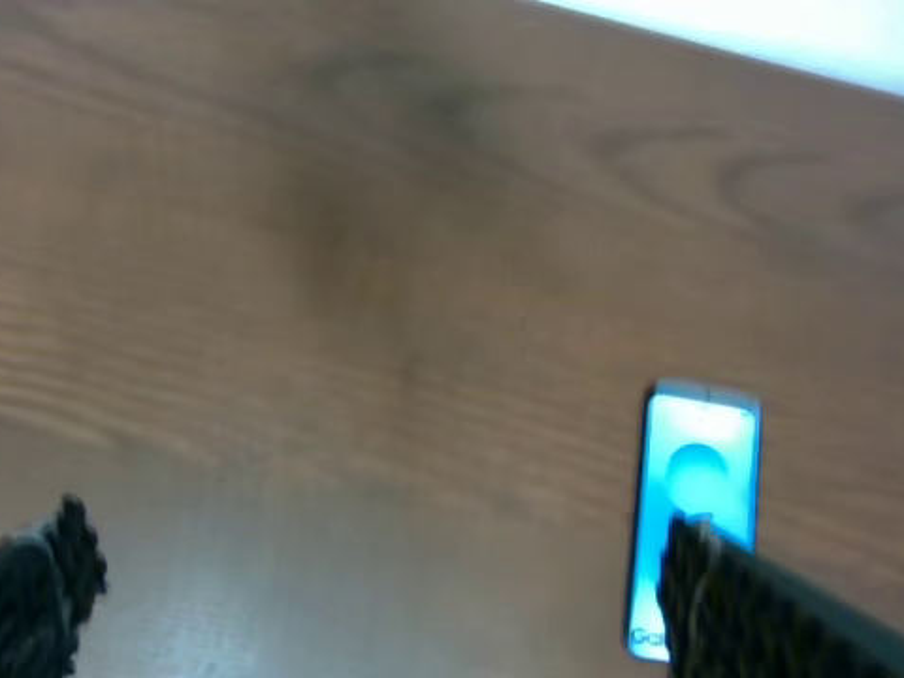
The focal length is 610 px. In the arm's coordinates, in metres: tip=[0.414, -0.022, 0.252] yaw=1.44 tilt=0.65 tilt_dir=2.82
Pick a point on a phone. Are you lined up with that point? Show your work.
Phone: at (699, 462)
Going straight down, the gripper lands at: (316, 480)
Error right in the picture ≈ 0.232 m
Error up in the picture ≈ 0.011 m
Picture right, in the arm's axes = (cos(yaw), sin(yaw)) = (cos(1.44), sin(1.44)) = (0.130, 0.991)
Picture up, in the arm's axes = (-sin(yaw), cos(yaw)) = (-0.991, 0.130)
Move = error right · picture right + error up · picture up = 0.232 · (0.130, 0.991) + 0.011 · (-0.991, 0.130) = (0.019, 0.231) m
Goal = tip + move = (0.414, -0.022) + (0.019, 0.231) = (0.433, 0.209) m
Length of the move = √(0.019² + 0.231²) = 0.232 m
Lined up (within 0.02 m)? 0.232 ≥ 0.02, so no
